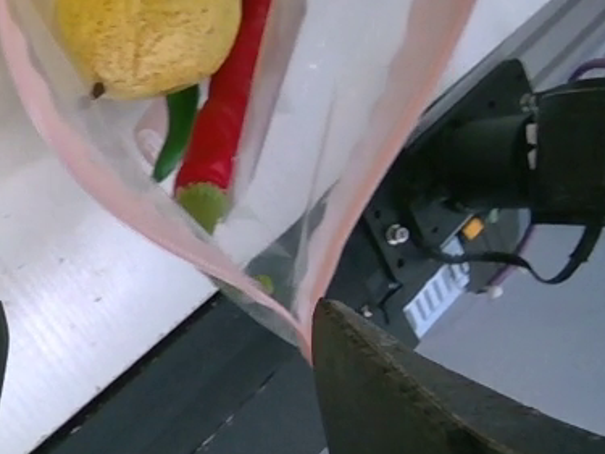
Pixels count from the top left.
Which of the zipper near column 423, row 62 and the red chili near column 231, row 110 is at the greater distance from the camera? The red chili
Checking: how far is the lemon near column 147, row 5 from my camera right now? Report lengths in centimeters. Approx. 21.6 cm
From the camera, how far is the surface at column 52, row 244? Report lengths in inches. Approx. 13.3 in
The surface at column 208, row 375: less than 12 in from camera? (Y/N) N
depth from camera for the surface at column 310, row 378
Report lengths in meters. Approx. 0.454 m
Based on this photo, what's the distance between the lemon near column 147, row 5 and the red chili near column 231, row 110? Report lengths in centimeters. Approx. 4.7 cm
